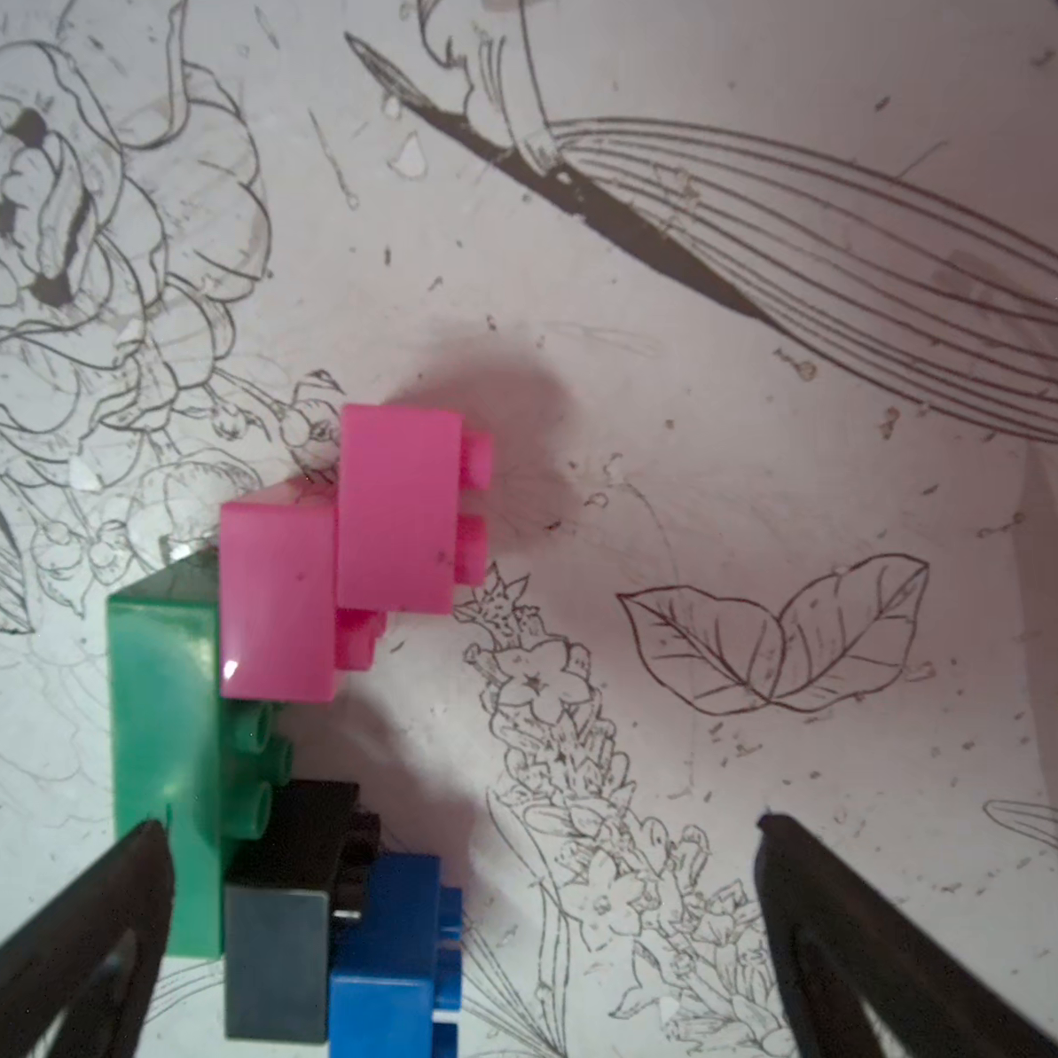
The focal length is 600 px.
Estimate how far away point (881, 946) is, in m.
0.07
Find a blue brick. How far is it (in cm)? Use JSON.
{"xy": [396, 975], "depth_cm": 11.2}
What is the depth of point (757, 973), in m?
0.14
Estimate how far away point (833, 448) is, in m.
0.12
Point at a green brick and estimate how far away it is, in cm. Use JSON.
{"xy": [201, 756], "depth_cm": 10.4}
